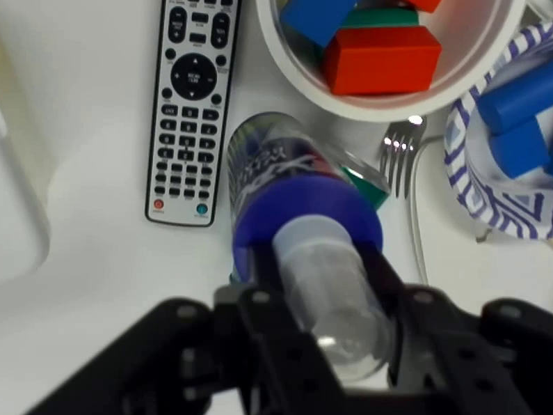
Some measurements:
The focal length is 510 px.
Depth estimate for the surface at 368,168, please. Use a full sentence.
The range from the camera to the surface at 368,168 is 0.368 m.

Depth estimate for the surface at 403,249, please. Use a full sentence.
The range from the camera to the surface at 403,249 is 0.425 m.

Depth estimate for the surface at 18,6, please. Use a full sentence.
The range from the camera to the surface at 18,6 is 0.321 m.

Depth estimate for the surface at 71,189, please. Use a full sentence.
The range from the camera to the surface at 71,189 is 0.362 m.

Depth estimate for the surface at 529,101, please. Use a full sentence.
The range from the camera to the surface at 529,101 is 0.374 m.

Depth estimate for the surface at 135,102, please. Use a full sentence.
The range from the camera to the surface at 135,102 is 0.351 m.

